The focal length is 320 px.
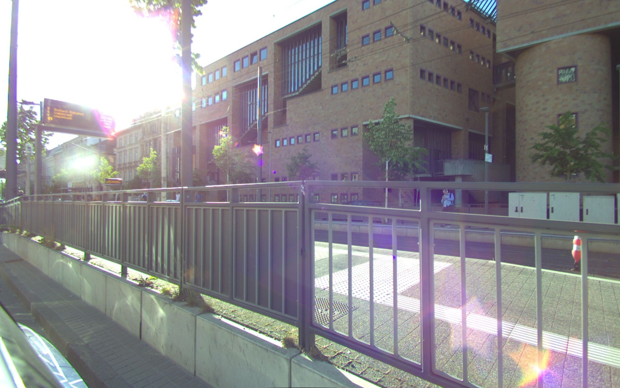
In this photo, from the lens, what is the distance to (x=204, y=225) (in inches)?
692

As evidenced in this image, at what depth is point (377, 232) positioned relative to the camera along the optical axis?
1250 centimetres

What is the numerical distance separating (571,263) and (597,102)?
74.9 feet

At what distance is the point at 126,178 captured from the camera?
6920cm

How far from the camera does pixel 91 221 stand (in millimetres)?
4543

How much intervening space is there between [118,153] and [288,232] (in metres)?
72.2

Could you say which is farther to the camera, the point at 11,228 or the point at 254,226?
the point at 254,226

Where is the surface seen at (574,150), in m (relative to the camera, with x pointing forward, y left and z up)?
(18.47, -15.44, 2.35)

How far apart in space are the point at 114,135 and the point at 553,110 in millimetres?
27911

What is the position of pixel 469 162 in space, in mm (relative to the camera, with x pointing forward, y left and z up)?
(29414, -14947, 2670)

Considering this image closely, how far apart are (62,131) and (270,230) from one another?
9.01m

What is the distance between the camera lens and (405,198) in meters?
27.8

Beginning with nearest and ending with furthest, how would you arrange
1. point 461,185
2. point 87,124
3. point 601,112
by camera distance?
1. point 87,124
2. point 601,112
3. point 461,185

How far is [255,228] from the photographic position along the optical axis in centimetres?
1612

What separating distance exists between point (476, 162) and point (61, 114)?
103 ft

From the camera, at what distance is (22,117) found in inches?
567

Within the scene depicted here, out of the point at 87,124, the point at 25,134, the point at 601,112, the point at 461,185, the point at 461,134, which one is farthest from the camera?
the point at 461,134

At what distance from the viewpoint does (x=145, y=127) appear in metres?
62.7

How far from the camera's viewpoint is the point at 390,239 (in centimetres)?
1132

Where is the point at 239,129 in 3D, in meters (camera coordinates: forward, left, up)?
(45.32, 9.30, 8.66)

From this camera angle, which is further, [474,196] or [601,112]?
[474,196]

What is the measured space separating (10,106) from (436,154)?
1391 inches
